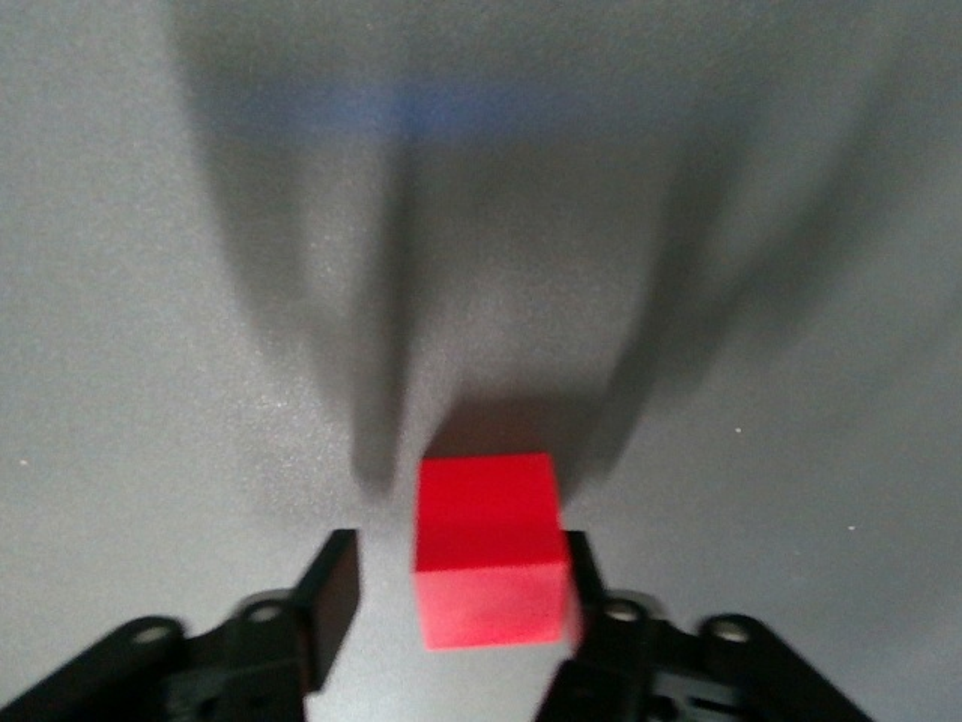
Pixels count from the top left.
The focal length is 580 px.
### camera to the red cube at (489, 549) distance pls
Approx. 131 millimeters

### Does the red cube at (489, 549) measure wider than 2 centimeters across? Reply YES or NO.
YES

